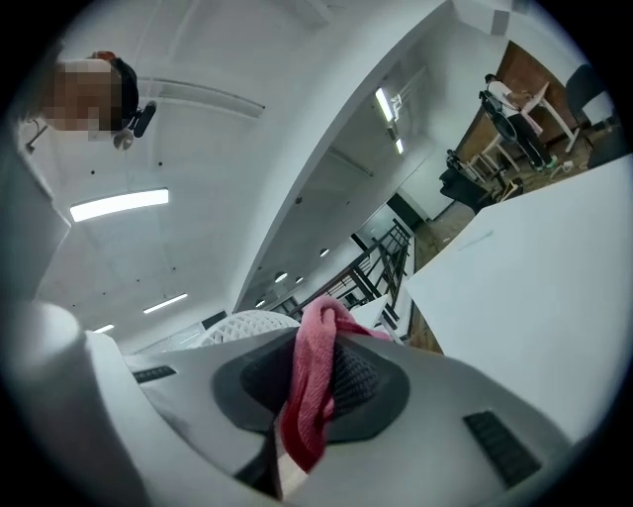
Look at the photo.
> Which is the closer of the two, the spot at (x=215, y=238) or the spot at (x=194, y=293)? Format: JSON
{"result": "spot at (x=215, y=238)"}
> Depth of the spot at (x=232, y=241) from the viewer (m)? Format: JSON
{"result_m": 2.99}
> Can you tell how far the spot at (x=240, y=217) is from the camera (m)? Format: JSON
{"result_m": 2.56}
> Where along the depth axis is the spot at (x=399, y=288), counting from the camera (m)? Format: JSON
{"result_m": 2.20}
